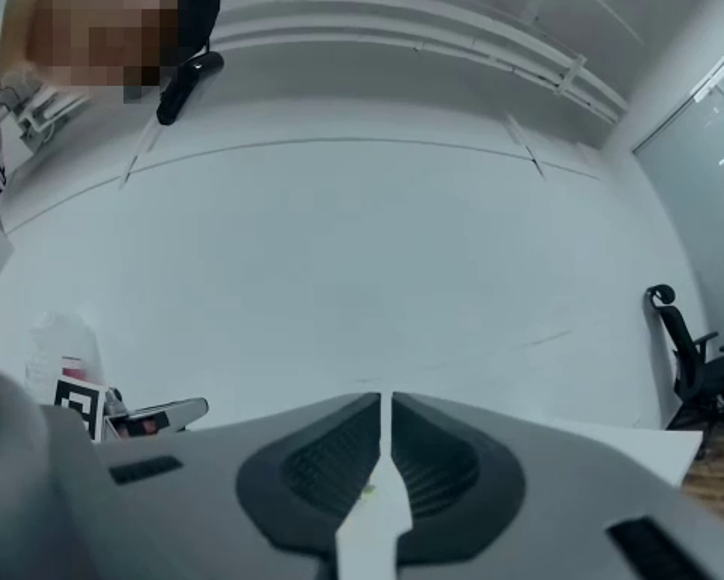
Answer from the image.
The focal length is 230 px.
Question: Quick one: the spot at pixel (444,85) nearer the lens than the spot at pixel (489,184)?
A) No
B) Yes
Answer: A

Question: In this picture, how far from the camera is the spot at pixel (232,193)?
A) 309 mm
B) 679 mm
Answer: B

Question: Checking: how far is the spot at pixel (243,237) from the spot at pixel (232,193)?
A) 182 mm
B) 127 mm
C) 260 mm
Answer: A

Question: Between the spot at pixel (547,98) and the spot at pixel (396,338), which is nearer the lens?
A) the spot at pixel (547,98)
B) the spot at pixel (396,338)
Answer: B

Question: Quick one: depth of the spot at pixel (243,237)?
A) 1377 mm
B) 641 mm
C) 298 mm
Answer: B

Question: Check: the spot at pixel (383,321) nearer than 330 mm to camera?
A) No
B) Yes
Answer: A

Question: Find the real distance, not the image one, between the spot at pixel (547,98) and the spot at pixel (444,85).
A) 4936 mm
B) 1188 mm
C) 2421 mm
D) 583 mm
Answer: B

